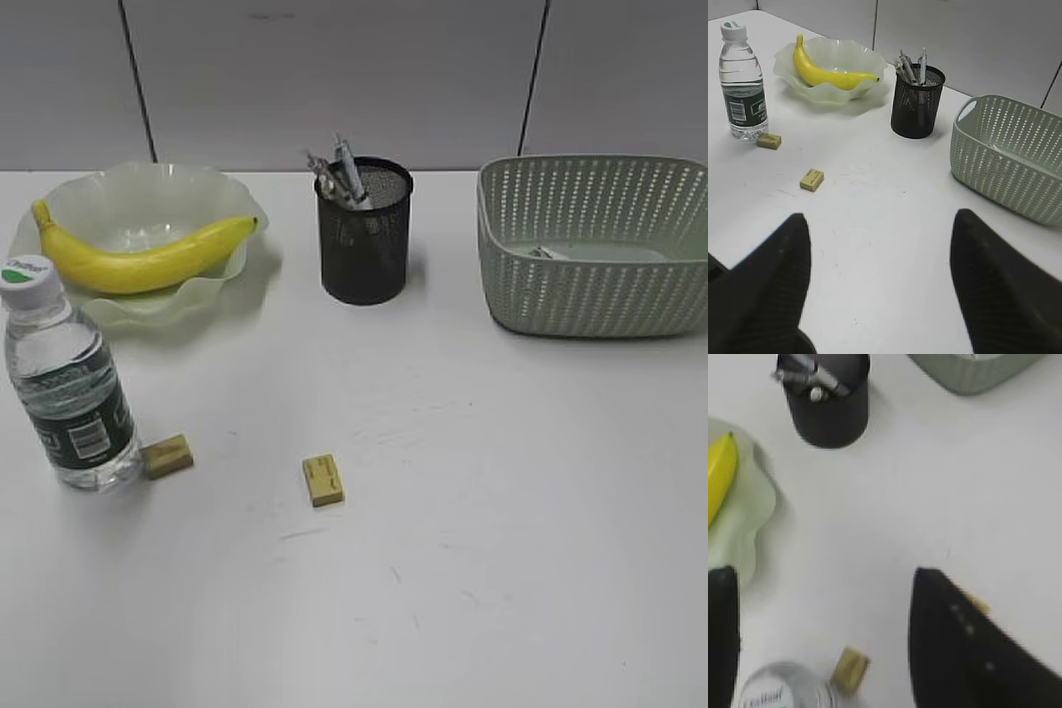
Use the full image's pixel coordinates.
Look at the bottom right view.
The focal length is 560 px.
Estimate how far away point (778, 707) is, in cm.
31.0
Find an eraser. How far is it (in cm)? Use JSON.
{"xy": [848, 666], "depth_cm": 46.1}
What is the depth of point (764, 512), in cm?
48.9
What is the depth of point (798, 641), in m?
0.486
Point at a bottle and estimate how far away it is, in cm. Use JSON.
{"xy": [773, 707], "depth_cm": 30.9}
